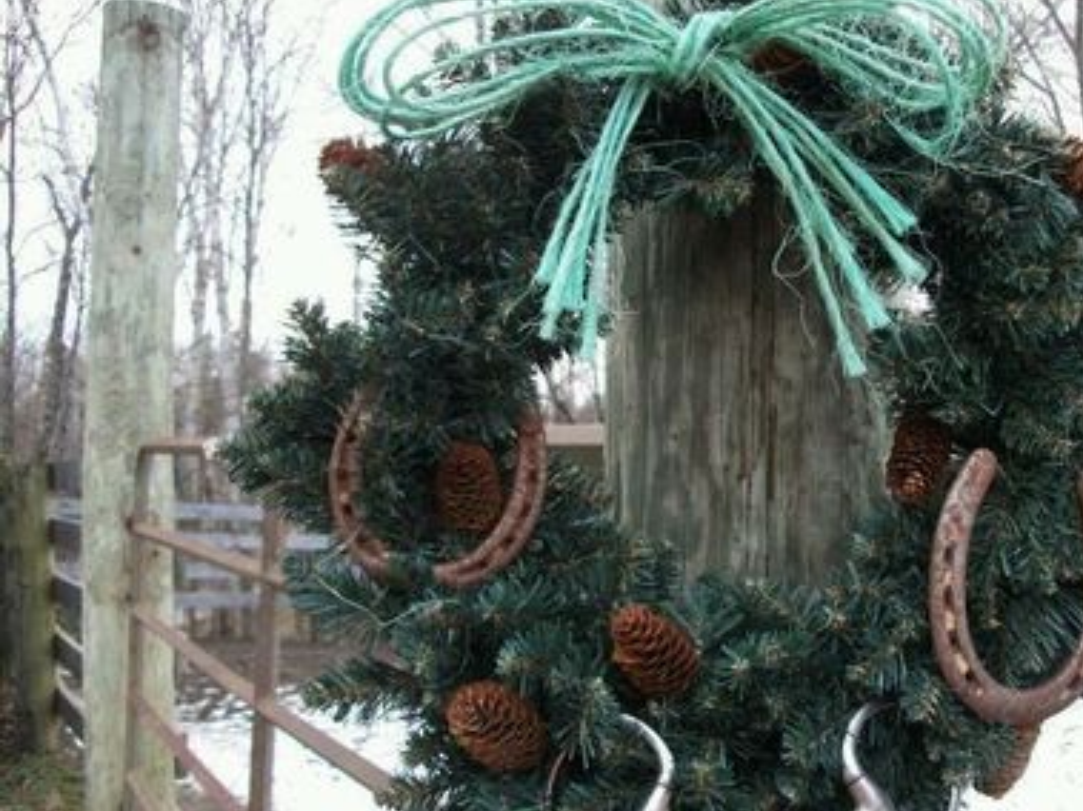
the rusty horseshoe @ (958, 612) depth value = 89 cm.
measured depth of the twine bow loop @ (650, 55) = 94 cm.
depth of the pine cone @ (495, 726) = 92 cm.
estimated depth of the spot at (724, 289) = 102 cm.
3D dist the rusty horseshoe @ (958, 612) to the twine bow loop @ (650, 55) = 30 cm.
